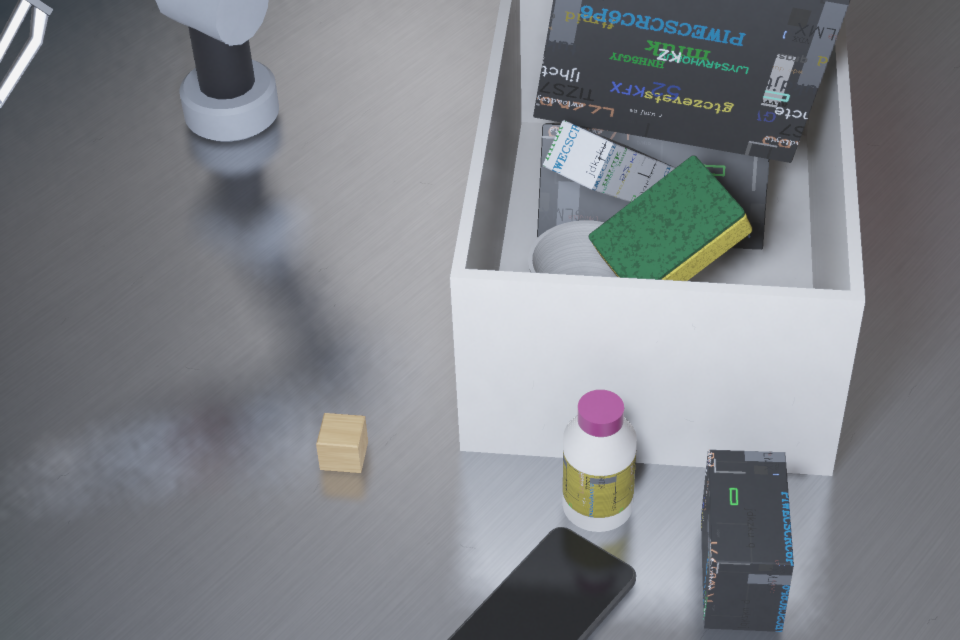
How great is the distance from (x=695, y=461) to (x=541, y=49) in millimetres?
404

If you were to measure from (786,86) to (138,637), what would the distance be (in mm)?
576

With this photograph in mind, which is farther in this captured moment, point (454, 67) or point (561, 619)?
point (454, 67)

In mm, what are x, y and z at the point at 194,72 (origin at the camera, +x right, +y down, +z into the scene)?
(-249, -215, 1445)

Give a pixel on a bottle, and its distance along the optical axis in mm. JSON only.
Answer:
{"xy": [599, 463], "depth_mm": 1073}

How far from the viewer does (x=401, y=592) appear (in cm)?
109.2

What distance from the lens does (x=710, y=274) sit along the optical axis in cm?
129.3

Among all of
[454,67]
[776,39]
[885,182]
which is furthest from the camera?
[454,67]

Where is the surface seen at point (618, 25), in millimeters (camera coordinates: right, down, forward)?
(95, -202, 1137)

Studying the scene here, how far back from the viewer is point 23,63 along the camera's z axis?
3.855 ft

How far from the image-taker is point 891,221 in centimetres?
133.4

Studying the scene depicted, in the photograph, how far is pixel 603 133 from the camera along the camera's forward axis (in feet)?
4.196

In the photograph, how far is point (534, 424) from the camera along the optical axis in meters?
1.148

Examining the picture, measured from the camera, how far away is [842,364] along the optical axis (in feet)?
3.518

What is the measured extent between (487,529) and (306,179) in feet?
1.317

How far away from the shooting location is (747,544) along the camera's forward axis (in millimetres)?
1022

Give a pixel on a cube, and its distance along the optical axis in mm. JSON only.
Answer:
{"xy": [342, 442], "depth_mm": 1147}

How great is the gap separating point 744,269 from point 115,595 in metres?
0.537

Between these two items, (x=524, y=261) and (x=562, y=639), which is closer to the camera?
(x=562, y=639)
